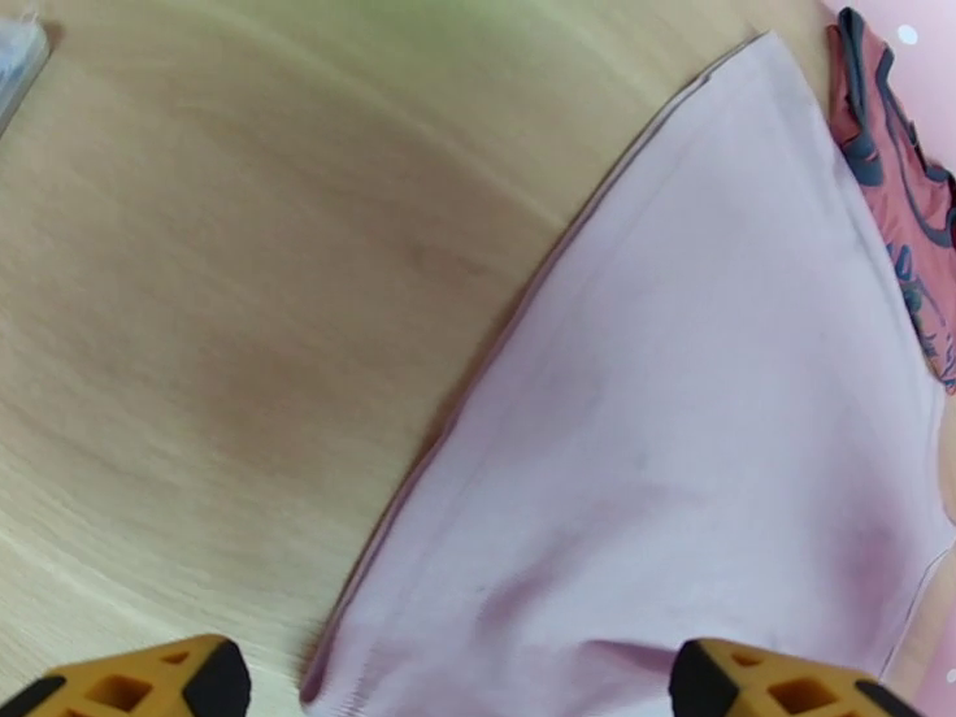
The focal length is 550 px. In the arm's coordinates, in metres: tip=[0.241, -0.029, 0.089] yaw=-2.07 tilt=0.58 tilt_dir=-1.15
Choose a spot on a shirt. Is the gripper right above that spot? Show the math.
Shirt: pixel (679, 427)
Spot straight below the gripper: (362, 554)
Offset right in the image: about 0.128 m
Offset up in the image: about 0.037 m
Image right, in the arm's axes = (cos(yaw), sin(yaw)) = (cos(-2.07), sin(-2.07)) = (-0.479, -0.878)
Image up, in the arm's axes = (-sin(yaw), cos(yaw)) = (0.878, -0.479)
Move = offset right * image right + offset up * image up = 0.128 * (-0.479, -0.878) + 0.037 * (0.878, -0.479) = (-0.029, -0.130) m
New position = tip + move = (0.241, -0.029) + (-0.029, -0.130) = (0.212, -0.159) m
Distance to move = sqrt((-0.029)^2 + (-0.130)^2) = 0.133 m
Lined up (within 0.02 m)? 0.133 >= 0.02, so no
